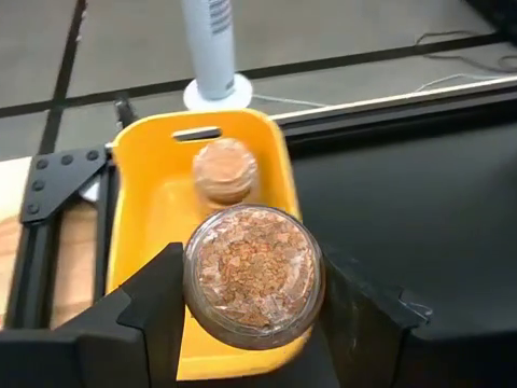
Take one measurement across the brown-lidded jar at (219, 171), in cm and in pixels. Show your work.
Real size: about 3.8 cm
Edge pixels: (194, 176), (257, 166)
Size in the image = sqrt((257 - 194)^2 + (176 - 166)^2) = 64 px
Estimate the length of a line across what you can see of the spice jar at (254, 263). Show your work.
Real size: about 3.8 cm
Edge pixels: (254, 205), (254, 349)
Size in the image = 349 - 205 = 144 px
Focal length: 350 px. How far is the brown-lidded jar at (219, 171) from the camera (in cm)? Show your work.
Depth = focal length * real size / size in the image = 350 * 3.8 / 64 = 20.8 cm
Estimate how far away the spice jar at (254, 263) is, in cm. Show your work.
Depth = focal length * real size / size in the image = 350 * 3.8 / 144 = 9.2 cm
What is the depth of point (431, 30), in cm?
163.3
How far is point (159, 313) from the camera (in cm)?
7.0
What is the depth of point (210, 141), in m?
0.240
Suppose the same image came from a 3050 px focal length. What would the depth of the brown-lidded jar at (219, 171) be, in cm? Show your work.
Depth = focal length * real size / size in the image = 3050 * 3.8 / 64 = 181.1 cm
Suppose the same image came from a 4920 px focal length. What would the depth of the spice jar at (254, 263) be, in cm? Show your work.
Depth = focal length * real size / size in the image = 4920 * 3.8 / 144 = 129.8 cm
